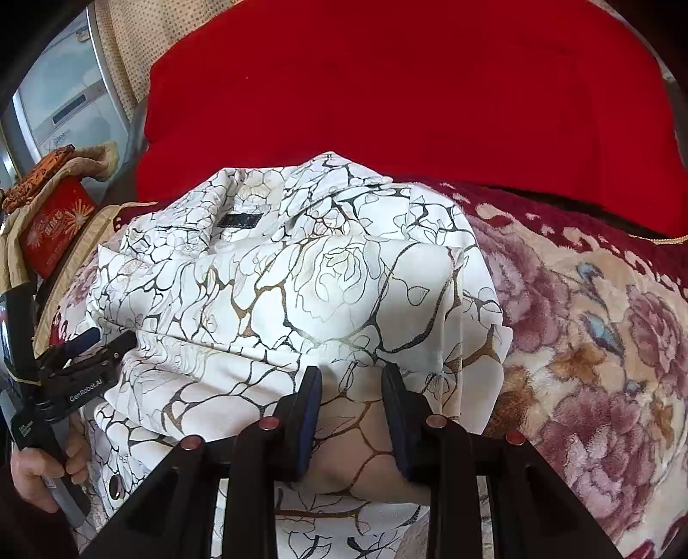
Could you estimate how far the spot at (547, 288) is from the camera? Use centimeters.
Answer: 18
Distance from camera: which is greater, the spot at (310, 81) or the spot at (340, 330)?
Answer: spot at (310, 81)
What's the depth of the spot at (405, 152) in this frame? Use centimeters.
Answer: 32
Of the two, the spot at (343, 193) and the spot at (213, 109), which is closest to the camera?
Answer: spot at (343, 193)
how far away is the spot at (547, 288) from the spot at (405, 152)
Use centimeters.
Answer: 26
